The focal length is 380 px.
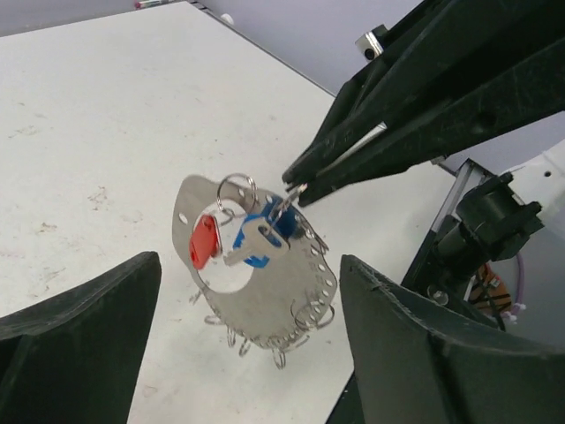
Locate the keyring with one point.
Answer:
[278,295]

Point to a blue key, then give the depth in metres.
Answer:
(259, 241), 0.184 metres

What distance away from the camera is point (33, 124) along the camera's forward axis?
0.485 meters

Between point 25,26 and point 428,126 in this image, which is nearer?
point 428,126

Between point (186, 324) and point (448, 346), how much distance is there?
354 millimetres

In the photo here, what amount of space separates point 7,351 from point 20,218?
0.413m

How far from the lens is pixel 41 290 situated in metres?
0.355

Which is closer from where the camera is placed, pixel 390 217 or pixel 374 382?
pixel 374 382

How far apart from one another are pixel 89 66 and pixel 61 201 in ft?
0.949

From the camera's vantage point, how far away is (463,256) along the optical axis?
52.1cm

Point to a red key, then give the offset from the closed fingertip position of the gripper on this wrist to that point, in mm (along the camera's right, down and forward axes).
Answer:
(204, 241), offset (-26, -4, 42)

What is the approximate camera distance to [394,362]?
0.089 meters

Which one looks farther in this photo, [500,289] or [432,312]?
[500,289]

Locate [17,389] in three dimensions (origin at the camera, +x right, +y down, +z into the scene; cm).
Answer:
(-4.5, 3.0, 6.1)

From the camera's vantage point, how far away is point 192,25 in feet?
2.618

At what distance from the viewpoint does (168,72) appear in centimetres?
65.9

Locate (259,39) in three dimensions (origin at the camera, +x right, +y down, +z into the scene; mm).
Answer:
(-56, -404, 895)

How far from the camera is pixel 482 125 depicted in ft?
0.500

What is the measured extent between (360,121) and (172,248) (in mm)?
326

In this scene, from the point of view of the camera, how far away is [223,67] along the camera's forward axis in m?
0.730
